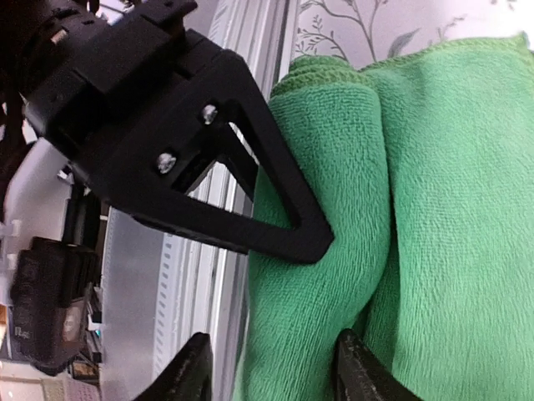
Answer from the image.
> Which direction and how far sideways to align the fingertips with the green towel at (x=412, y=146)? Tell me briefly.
Roughly 0.051 m to the right for the green towel.
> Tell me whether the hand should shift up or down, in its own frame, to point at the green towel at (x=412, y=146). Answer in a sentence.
To aim directly at the green towel at (x=412, y=146), the end effector must shift, in its own frame, up.
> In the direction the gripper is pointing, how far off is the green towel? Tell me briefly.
About 0.029 m along the axis.
